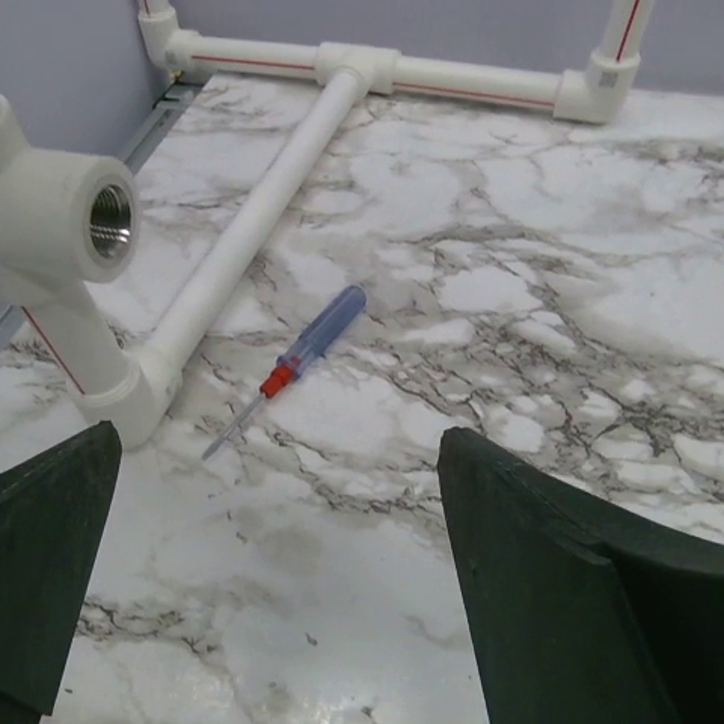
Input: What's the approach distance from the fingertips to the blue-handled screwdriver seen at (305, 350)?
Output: 0.130 metres.
